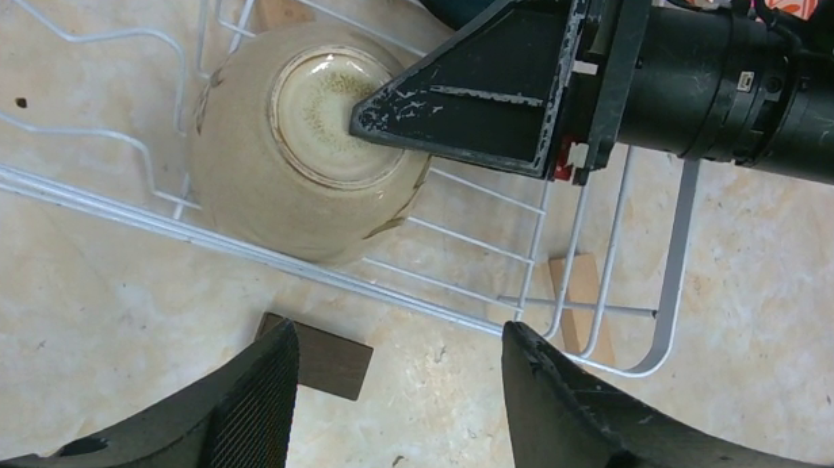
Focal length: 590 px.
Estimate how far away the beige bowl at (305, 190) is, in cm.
24.1
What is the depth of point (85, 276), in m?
0.279
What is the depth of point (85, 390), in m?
0.276
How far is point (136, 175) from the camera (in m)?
0.290
